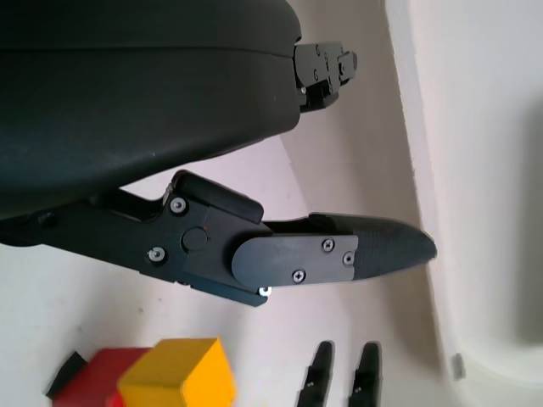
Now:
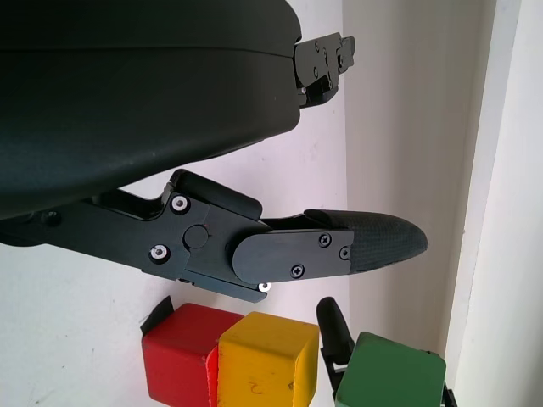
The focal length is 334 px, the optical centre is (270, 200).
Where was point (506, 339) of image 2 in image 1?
[482, 256]
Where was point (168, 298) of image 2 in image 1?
[74, 352]
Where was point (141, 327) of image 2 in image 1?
[43, 391]
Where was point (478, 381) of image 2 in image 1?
[469, 300]
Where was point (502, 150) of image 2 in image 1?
[422, 82]
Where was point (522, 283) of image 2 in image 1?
[481, 202]
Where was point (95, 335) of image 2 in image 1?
out of view
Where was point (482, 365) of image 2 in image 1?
[467, 285]
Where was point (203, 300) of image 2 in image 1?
[124, 336]
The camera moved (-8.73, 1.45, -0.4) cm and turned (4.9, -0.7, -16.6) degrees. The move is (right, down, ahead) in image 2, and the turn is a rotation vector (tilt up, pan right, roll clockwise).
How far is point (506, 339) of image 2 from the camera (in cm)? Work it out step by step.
Match in image 1: (482, 256)
Lens distortion: small
Without the rotation = (482, 256) rotated by (-4.9, 0.7, 16.6) degrees = (463, 347)
Parallax in x = 463 - 506 = -43 px
Pixels from centre = 463 - 270 = 193 px
Depth = (focal length * move right - pixels from centre * move ahead) / parallax = (334 * (-8.73) - 193 * (-0.4)) / (-43) = (-2915.82 - (-77.2)) / (-43) = -2838.62 / (-43) = 66.0 cm
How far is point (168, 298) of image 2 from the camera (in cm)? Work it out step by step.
Match in image 1: (74, 352)
Lens distortion: small
Without the rotation = (74, 352) rotated by (-4.9, 0.7, 16.6) degrees = (32, 321)
Parallax in x = 32 - 168 = -136 px
Pixels from centre = 32 - 270 = -238 px
Depth = (focal length * move right - pixels from centre * move ahead) / parallax = (334 * (-8.73) - (-238) * (-0.4)) / (-136) = (-2915.82 - 95.2) / (-136) = -3011.02 / (-136) = 22.1 cm
